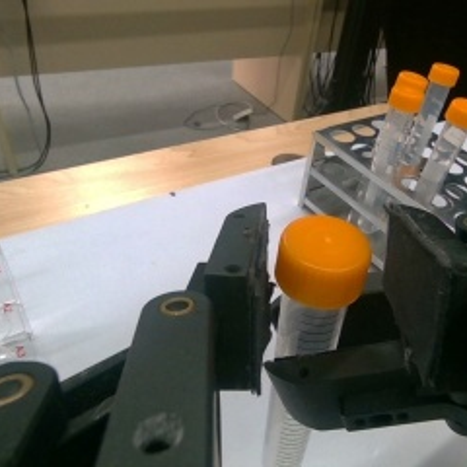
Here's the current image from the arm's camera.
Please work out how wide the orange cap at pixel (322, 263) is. 20 millimeters
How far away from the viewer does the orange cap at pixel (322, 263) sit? 93 millimeters
